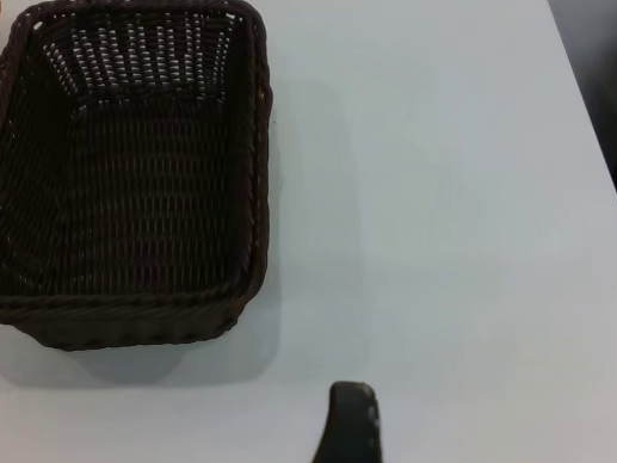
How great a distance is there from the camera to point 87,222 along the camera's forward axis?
544 mm

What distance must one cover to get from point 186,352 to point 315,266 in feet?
0.371

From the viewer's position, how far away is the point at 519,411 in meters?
0.480

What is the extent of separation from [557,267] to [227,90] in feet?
0.978

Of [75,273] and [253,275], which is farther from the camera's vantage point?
[75,273]

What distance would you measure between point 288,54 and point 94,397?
349mm

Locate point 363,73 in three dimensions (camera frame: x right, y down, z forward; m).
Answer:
(0.049, -0.140, 0.648)

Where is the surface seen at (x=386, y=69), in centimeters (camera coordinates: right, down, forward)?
(6.9, -14.4, 65.1)

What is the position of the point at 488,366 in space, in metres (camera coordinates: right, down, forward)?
(0.121, 0.091, 0.496)

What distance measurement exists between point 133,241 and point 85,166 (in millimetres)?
85

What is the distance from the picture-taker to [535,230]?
561 millimetres

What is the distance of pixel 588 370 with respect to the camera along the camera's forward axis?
0.498 meters

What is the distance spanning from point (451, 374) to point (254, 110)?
224mm

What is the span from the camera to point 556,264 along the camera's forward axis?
1.787 ft

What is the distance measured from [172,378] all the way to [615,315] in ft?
1.020

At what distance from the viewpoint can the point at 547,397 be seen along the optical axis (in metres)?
0.486

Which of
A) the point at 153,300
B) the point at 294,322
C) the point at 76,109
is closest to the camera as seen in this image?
the point at 153,300

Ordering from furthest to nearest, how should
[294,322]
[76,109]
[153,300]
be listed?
[76,109] → [294,322] → [153,300]

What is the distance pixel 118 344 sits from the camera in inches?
19.05

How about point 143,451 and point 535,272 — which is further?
point 535,272

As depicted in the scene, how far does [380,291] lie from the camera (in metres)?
0.525

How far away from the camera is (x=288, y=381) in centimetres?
48.4
